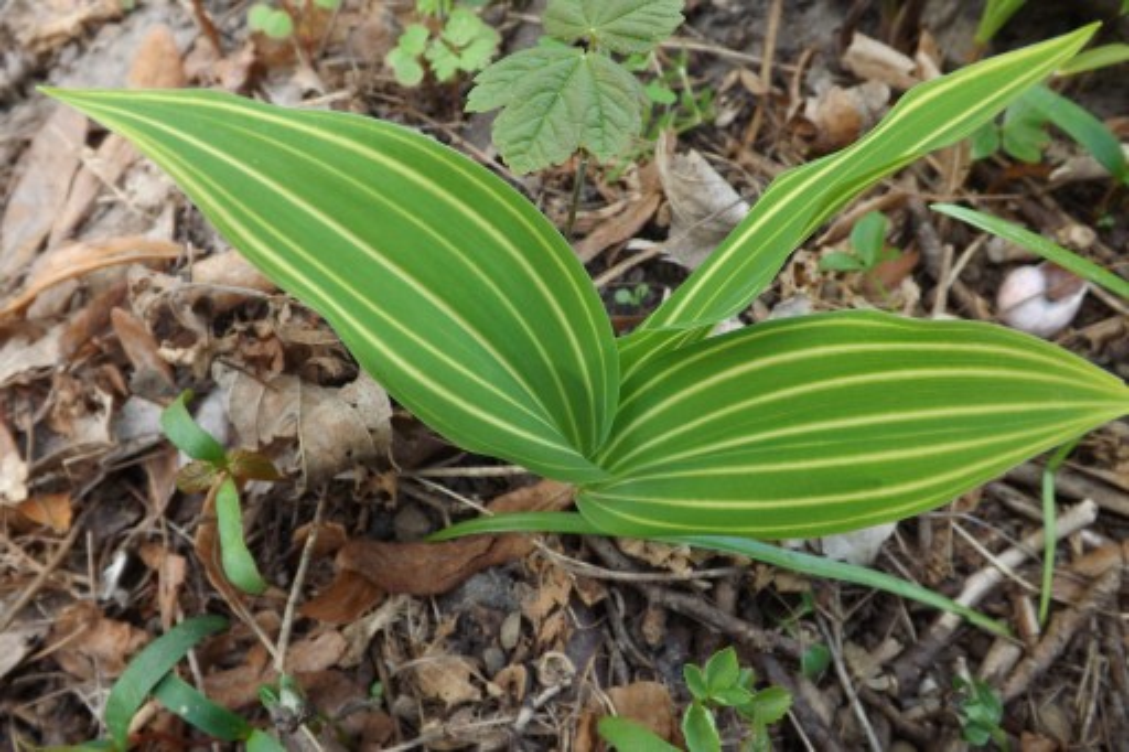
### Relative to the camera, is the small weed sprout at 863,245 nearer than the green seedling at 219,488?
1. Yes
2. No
2

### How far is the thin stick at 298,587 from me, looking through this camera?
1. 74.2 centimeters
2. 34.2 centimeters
2

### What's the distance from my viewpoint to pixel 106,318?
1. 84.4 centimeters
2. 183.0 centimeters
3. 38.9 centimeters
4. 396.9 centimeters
3

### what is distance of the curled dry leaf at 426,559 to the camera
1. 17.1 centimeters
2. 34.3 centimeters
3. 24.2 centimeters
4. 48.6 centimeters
2

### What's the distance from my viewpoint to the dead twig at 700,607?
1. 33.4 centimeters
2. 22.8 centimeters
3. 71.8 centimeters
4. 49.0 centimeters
1

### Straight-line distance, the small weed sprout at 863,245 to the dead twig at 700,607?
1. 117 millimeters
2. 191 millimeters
1

